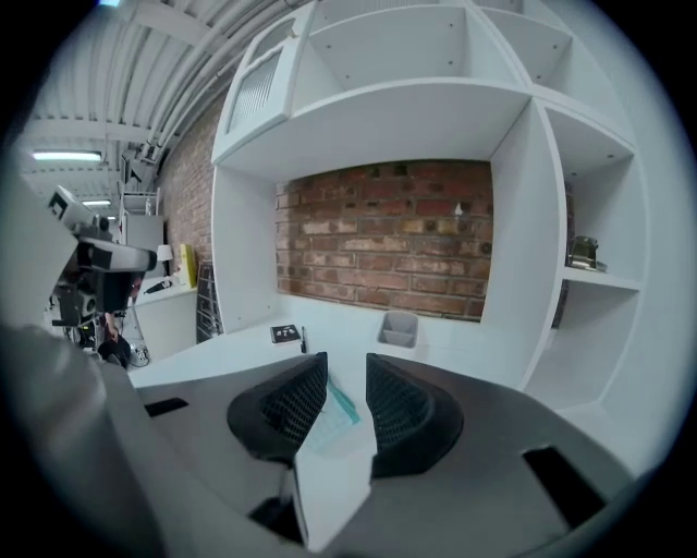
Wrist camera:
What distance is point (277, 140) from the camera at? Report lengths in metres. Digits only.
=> 0.288
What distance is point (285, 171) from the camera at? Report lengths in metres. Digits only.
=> 0.456
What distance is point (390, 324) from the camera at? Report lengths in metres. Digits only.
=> 0.417
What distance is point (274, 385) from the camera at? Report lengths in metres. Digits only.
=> 0.059
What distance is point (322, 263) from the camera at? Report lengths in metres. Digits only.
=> 0.605
